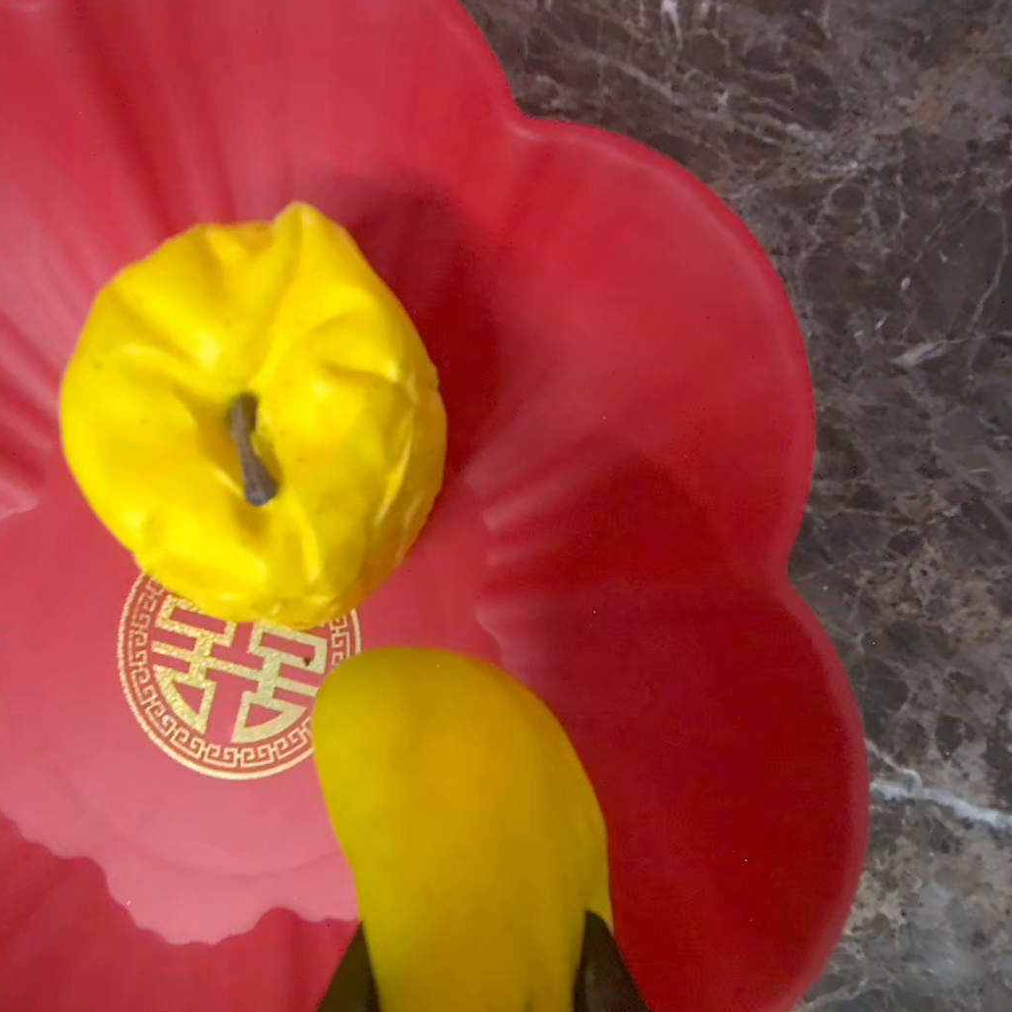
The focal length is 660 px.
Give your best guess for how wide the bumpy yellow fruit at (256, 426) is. Approximately 5.6cm.
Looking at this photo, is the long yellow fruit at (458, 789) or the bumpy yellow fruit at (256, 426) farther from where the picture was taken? The bumpy yellow fruit.
